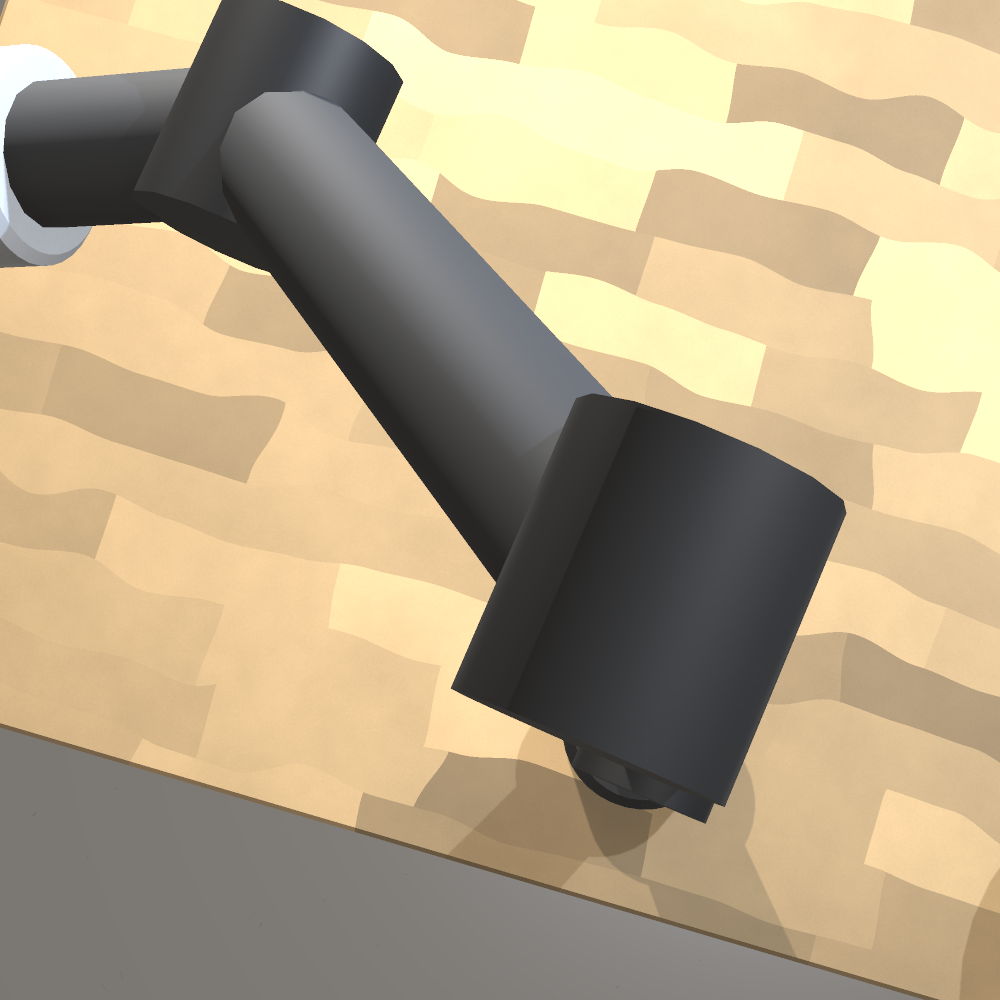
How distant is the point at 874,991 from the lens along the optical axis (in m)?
1.801

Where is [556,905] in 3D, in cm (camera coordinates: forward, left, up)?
(181.0, -4.7, -34.1)

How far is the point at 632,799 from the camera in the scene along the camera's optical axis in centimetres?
91.5

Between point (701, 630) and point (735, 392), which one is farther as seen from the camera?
point (735, 392)

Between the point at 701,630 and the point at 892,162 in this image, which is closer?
the point at 701,630

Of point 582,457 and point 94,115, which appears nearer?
point 582,457

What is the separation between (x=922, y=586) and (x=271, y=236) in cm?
52.3

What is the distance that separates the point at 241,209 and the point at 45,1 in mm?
515

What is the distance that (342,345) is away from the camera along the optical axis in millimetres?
467

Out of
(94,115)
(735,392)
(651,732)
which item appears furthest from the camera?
(735,392)

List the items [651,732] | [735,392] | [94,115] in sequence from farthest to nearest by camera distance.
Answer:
1. [735,392]
2. [94,115]
3. [651,732]

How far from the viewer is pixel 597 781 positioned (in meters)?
0.916

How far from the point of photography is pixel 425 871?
181.4 cm

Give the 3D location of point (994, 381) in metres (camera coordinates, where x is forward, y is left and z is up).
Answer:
(0.971, -0.223, 0.053)

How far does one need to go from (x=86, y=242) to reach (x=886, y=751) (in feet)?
1.399

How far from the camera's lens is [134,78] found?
57.3 centimetres

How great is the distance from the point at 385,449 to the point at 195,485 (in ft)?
0.285

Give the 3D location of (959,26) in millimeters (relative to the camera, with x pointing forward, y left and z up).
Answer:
(991, -212, 218)

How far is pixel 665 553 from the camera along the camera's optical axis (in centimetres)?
36.1

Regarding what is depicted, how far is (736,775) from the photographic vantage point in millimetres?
381

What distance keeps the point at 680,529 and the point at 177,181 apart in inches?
9.04

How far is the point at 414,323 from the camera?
44.3cm

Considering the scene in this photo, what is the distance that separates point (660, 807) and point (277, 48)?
464 mm
